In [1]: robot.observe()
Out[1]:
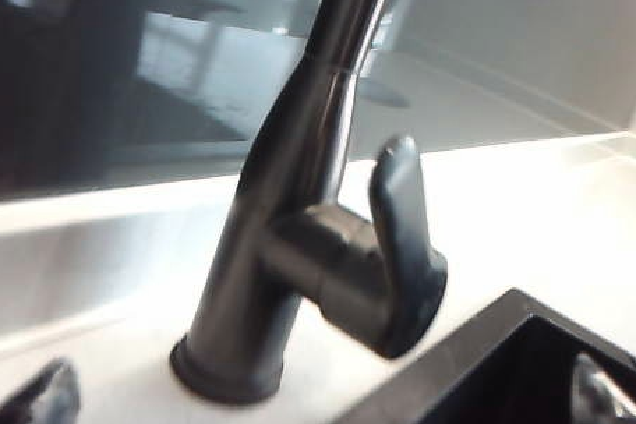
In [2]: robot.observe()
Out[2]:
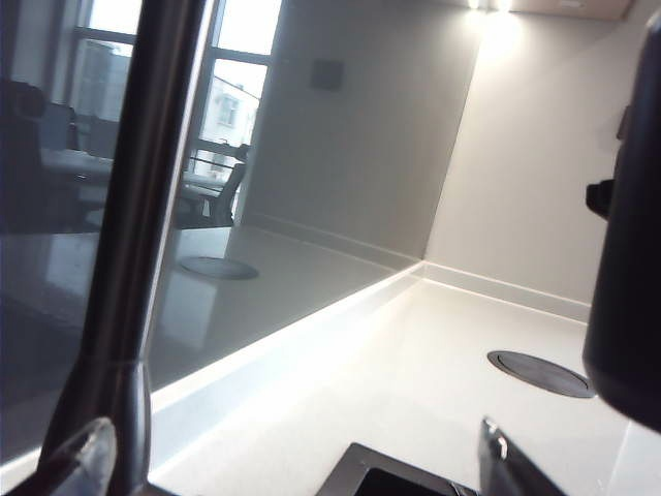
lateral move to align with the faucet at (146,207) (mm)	62 left
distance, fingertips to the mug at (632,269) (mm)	97
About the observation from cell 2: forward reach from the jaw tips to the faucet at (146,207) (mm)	92
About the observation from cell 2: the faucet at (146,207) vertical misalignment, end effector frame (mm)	10 up
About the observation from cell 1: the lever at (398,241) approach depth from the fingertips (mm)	81
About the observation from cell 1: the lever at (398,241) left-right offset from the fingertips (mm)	13 right
